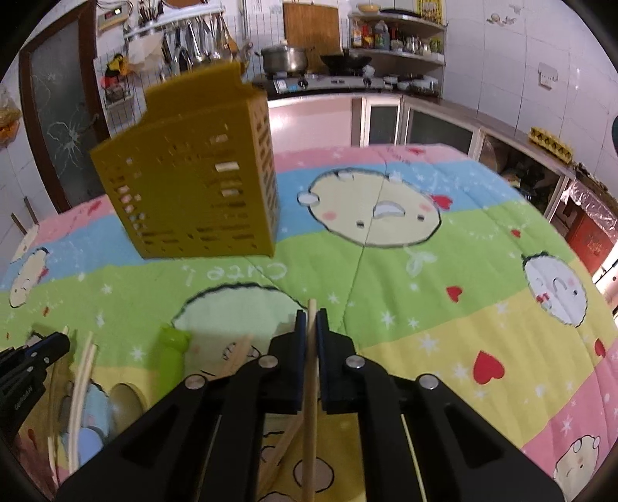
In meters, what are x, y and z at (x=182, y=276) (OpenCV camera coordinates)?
(-0.113, 0.021, 0.189)

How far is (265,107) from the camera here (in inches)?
6.69

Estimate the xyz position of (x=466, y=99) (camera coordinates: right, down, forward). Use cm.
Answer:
(116.4, -115.2, 120.4)

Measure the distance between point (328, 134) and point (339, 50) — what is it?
0.839m

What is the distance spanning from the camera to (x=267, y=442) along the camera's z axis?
0.333ft

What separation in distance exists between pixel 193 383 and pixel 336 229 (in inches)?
7.24

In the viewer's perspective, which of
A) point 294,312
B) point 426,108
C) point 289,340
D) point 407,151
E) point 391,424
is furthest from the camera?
point 426,108

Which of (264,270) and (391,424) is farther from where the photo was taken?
(264,270)

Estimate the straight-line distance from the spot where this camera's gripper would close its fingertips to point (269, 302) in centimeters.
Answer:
5.1

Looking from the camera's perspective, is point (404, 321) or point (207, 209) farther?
point (207, 209)

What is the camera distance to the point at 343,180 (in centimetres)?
28.0

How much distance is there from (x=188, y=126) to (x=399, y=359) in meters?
0.203

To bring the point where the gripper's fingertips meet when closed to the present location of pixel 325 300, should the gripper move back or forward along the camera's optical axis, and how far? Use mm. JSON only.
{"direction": "forward", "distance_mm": 40}

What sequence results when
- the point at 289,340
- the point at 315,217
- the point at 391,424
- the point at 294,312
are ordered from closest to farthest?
the point at 391,424 → the point at 289,340 → the point at 294,312 → the point at 315,217

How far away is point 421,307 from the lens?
0.508 ft

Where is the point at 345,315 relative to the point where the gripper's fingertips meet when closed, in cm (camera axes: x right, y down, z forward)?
(2.3, 0.6, 3.0)

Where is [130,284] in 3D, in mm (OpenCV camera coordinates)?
(-175, 30, 183)

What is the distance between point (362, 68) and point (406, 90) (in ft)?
1.542

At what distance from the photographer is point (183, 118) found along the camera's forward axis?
121 mm

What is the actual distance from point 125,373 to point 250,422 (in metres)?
0.150

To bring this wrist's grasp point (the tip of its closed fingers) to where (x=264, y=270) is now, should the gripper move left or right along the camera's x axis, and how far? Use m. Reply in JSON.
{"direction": "left", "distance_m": 0.039}

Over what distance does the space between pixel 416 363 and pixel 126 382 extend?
0.203m

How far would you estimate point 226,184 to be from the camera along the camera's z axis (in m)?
0.160

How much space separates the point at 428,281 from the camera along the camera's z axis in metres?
0.169

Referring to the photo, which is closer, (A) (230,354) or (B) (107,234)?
(A) (230,354)

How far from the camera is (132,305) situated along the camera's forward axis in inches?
6.47

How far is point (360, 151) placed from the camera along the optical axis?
34.3 cm
